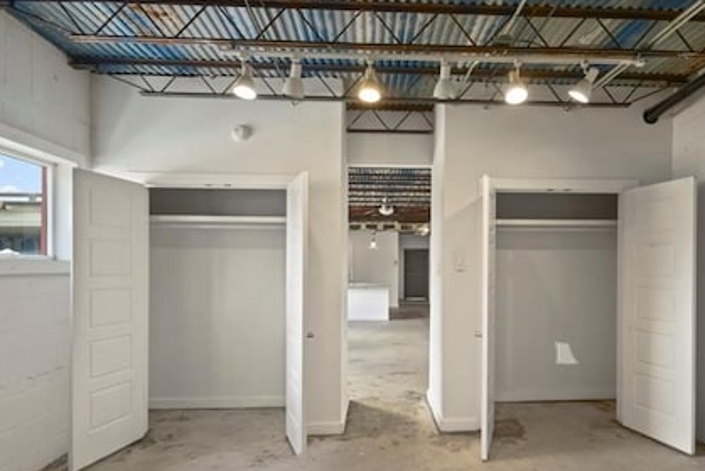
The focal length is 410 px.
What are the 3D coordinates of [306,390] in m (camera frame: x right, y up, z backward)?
(-0.38, -1.34, -3.47)

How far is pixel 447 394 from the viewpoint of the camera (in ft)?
12.0

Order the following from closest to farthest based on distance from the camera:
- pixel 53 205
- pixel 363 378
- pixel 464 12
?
pixel 464 12 → pixel 53 205 → pixel 363 378

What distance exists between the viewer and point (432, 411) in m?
4.10

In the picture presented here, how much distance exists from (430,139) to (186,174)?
256 centimetres

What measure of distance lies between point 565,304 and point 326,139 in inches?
126

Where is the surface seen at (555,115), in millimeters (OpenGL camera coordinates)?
(1980, 1138, -3986)

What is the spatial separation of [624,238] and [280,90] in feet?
11.8

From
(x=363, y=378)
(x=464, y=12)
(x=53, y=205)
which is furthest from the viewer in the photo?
(x=363, y=378)

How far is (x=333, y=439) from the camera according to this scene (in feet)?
11.6

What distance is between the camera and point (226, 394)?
443cm

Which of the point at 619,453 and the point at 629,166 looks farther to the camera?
the point at 629,166

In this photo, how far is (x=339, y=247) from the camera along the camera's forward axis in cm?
385

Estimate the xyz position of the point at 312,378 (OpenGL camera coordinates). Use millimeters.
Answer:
(-350, -1333, -3731)

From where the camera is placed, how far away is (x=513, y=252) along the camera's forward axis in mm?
4586

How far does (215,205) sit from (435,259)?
244 cm

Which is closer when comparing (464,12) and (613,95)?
(464,12)

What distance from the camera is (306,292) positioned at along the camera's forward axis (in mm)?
3482

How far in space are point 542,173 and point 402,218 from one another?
8.49 m

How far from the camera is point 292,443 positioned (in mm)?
3396

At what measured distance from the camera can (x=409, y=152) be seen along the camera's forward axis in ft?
15.4

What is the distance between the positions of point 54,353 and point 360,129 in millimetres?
3576

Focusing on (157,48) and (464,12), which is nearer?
(464,12)
